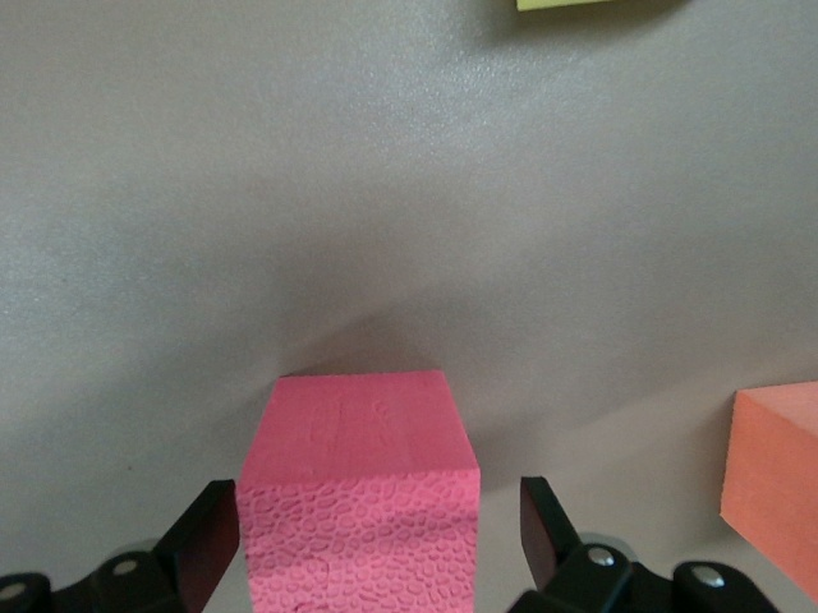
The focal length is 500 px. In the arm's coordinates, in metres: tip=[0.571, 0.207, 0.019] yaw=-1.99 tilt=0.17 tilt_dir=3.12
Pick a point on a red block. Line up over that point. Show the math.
Red block: pixel (362, 503)
Going straight down, the gripper lands at: (379, 488)
Gap right in the picture ≈ -0.003 m
Gap up in the picture ≈ 0.023 m (as if seen from straight overhead; perspective puts the point's pixel below the landing spot)
Picture right, in the arm's axes = (cos(yaw), sin(yaw)) = (cos(-1.99), sin(-1.99)) = (-0.407, -0.913)
Picture up, in the arm's axes = (-sin(yaw), cos(yaw)) = (0.913, -0.407)
Move = gap right · picture right + gap up · picture up = -0.003 · (-0.407, -0.913) + 0.023 · (0.913, -0.407) = (0.022, -0.007) m
Goal = tip + move = (0.571, 0.207) + (0.022, -0.007) = (0.593, 0.200) m
Length of the move = √(0.022² + (-0.007)²) = 0.023 m
Lined up to begin with (within 0.02 m)? 0.023 ≥ 0.02, so no
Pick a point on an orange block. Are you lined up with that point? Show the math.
Orange block: pixel (777, 480)
Going straight down, the gripper lands at: (379, 488)
Gap right in the picture ≈ 0.146 m
Gap up in the picture ≈ -0.009 m
Picture right, in the arm's axes = (cos(yaw), sin(yaw)) = (cos(-1.99), sin(-1.99)) = (-0.407, -0.913)
Picture up, in the arm's axes = (-sin(yaw), cos(yaw)) = (0.913, -0.407)
Move = gap right · picture right + gap up · picture up = 0.146 · (-0.407, -0.913) + (-0.009) · (0.913, -0.407) = (-0.068, -0.130) m
Goal = tip + move = (0.571, 0.207) + (-0.068, -0.130) = (0.503, 0.077) m
Length of the move = √((-0.068)² + (-0.130)²) = 0.147 m
Lined up (within 0.02 m)? 0.147 ≥ 0.02, so no
